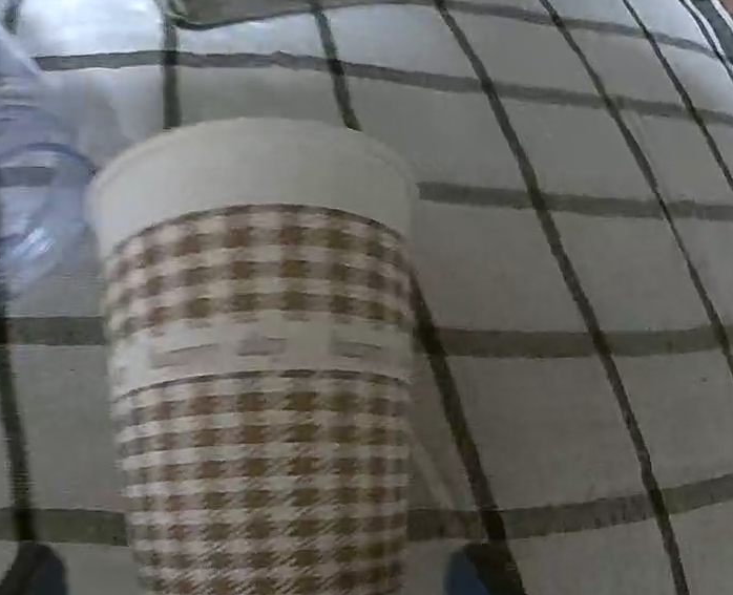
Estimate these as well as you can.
how far away is the surface at (613, 1) from the camera in this shot
Give it in cm. Answer in JSON.
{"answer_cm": 30.1}
I want to know how far the surface at (371, 197) is from the camera. Give it in cm. Answer in JSON.
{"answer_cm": 11.8}
What's the range from the camera to the surface at (667, 532)? Give it in cm. Answer in JSON.
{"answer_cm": 17.2}
What is the distance between the camera and the surface at (292, 377)? Give it in cm. Answer in JSON.
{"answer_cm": 10.4}
Depth order question: does the surface at (370, 301) come after the surface at (103, 63) going away from the camera? Answer in JSON.
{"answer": false}
Estimate the distance from the camera to the surface at (265, 454). Give it in cm. Answer in JSON.
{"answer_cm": 10.1}
